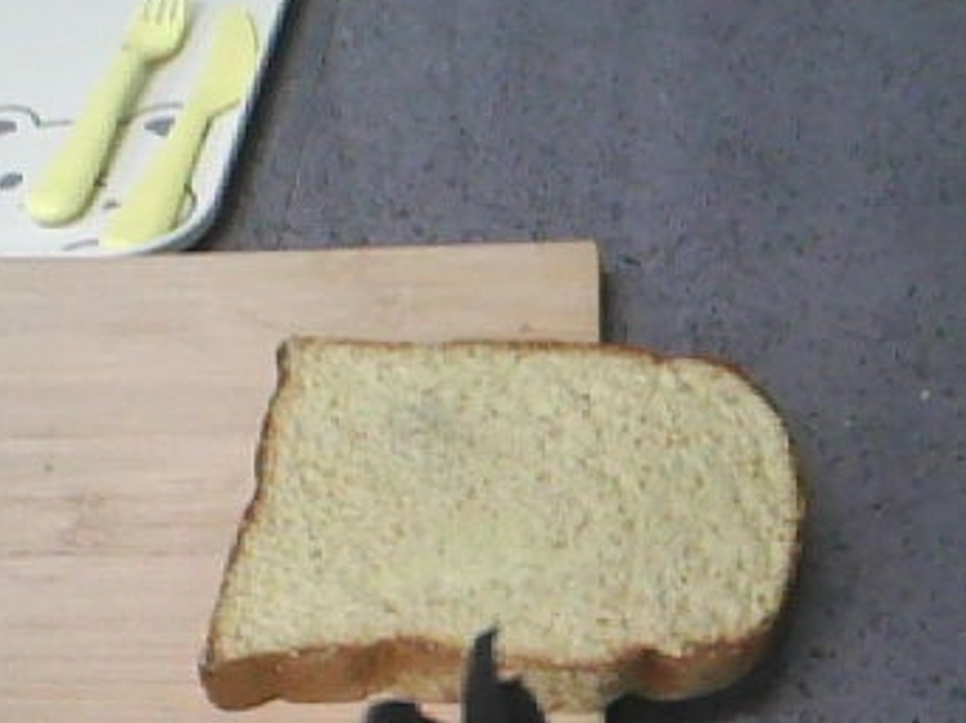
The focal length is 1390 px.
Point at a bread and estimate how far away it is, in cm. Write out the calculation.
Location: (586, 498)
Endpoints: (244, 523), (800, 523)
Apparent span = 800 - 244 = 556 px
Real span ≈ 13.9 cm
Depth = focal length × real span / apparent span = 1390 × 13.9 / 556 = 34.8 cm
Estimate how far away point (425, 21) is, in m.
0.579
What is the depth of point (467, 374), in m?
0.385
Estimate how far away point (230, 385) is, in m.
0.416
